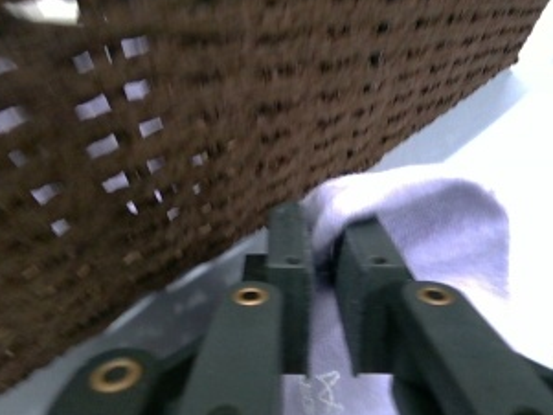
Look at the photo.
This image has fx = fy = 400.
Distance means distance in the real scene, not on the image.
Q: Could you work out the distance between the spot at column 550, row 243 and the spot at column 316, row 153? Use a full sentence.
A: A string stretched from the spot at column 550, row 243 to the spot at column 316, row 153 would measure 12 cm.
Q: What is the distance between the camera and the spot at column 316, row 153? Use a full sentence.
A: Looking through the camera, the spot at column 316, row 153 is about 17 cm away.
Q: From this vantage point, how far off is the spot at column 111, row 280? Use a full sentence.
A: The picture puts the spot at column 111, row 280 at a depth of 13 cm.
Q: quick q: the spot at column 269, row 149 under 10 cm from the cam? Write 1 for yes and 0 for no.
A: 0
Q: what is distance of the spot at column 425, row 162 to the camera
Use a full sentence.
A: The picture puts the spot at column 425, row 162 at a depth of 22 cm.
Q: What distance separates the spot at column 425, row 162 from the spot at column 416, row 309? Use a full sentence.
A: Measured point to point, the spot at column 425, row 162 and the spot at column 416, row 309 are 17 cm apart.
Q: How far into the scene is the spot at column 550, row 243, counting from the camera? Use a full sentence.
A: Relative to the camera, the spot at column 550, row 243 sits at a depth of 19 cm.
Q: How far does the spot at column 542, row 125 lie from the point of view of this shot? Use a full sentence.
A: From the look of it, the spot at column 542, row 125 is 25 cm from the camera.
